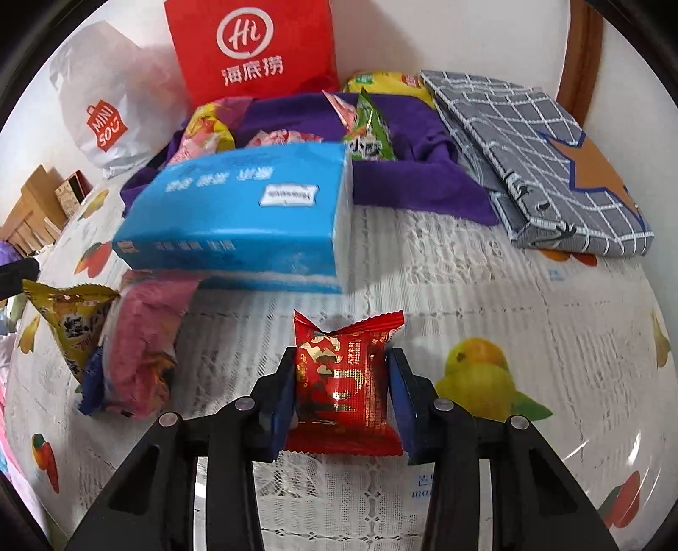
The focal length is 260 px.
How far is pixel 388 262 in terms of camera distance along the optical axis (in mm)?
164

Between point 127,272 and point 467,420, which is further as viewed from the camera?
point 127,272

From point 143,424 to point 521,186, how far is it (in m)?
0.297

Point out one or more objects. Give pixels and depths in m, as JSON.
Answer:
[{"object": "red foil snack packet", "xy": [345, 381], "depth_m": 0.097}]

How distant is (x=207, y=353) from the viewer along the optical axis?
13.6 cm

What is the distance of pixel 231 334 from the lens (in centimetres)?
14.3

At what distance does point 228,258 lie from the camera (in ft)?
0.409

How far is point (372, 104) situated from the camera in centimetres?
18.0

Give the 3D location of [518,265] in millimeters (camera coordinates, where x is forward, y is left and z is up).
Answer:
(158, -126, 17)

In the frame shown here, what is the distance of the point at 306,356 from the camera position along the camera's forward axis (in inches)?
4.07

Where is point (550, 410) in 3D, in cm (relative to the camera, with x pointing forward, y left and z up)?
(10.2, -11.9, -6.9)

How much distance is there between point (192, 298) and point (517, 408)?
21.1 centimetres

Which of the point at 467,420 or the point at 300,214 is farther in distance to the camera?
the point at 300,214

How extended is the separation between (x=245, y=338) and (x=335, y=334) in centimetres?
6.2

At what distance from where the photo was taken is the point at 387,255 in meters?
0.168

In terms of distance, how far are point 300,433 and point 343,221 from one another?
4.06 inches

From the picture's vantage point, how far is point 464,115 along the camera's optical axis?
194 mm

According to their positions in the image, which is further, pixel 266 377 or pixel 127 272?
pixel 127 272
